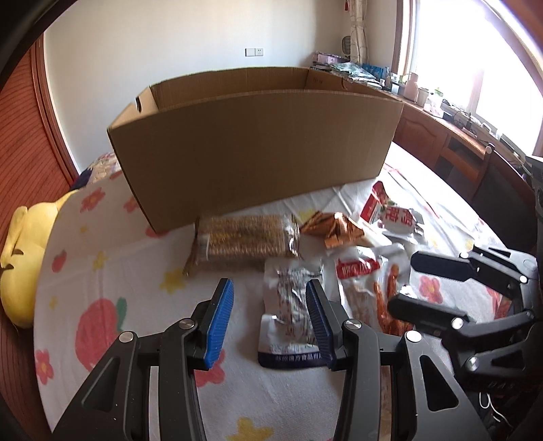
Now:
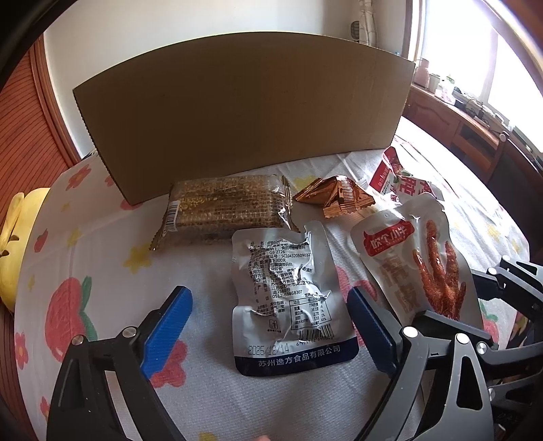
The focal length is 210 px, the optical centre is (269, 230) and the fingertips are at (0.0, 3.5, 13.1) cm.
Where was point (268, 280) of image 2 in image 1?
[290, 297]
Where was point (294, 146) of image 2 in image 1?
[298, 184]
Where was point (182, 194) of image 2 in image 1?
[210, 229]
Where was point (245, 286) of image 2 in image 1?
[272, 301]
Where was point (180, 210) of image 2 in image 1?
[210, 243]
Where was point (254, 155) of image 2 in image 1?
[265, 192]
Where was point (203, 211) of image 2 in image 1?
[230, 245]
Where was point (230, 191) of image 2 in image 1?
[251, 229]
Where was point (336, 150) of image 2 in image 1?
[332, 183]
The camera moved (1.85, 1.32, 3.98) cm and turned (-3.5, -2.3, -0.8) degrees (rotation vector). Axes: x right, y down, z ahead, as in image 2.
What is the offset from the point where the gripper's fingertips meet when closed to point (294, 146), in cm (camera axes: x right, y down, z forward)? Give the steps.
In image 1: (298, 184)
Lens distortion: too large to triangulate
Depth ≈ 17.7 cm
Right of the camera ≈ 2.2 cm
Down from the camera ≈ -7.5 cm
From the fingertips = (right, down, depth) − fingertips = (2.2, -7.5, 17.7) − (0.0, 3.5, 13.1) = (2.2, -11.0, 4.6) cm
Between the fingers? no
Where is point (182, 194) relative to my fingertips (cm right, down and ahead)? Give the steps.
In image 1: (210, 229)
Lens distortion: too large to triangulate
Depth ≈ 14.1 cm
Right of the camera ≈ -6.3 cm
Down from the camera ≈ -2.6 cm
From the fingertips = (right, down, depth) − fingertips = (-6.3, -2.6, 14.1) − (0.0, 3.5, 13.1) = (-6.3, -6.1, 1.0) cm
Between the fingers? no
